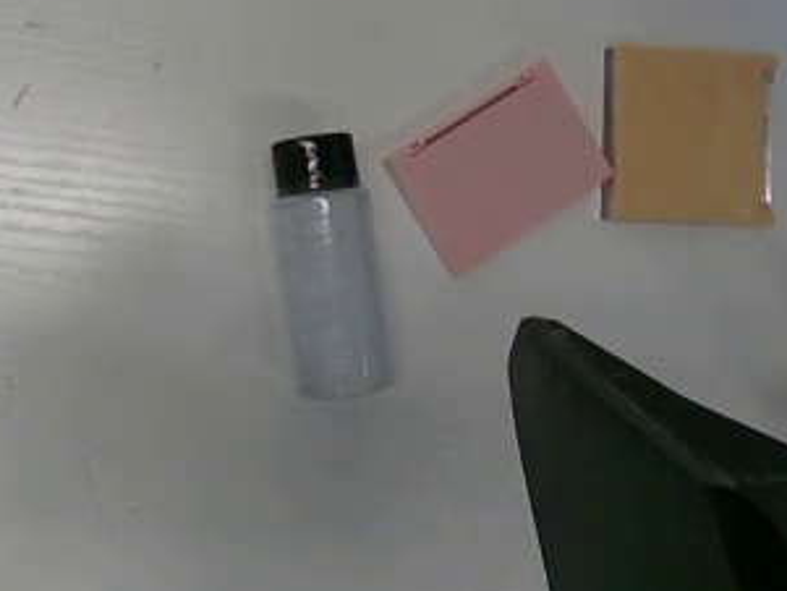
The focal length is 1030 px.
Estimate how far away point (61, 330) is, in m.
0.364
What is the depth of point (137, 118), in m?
0.370
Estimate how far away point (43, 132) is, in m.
0.365
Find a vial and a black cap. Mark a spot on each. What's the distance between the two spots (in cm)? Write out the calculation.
Vial: pixel (325, 215), depth: about 34.9 cm
Black cap: pixel (312, 163), depth: about 34.9 cm
Difference across the image: about 1.8 cm
Depth difference = 34.9 - 34.9 = 0.0 cm
Distance = sqrt(difference across the image^2 + depth difference^2) = sqrt(1.8^2 + 0.0^2) = 1.8 cm
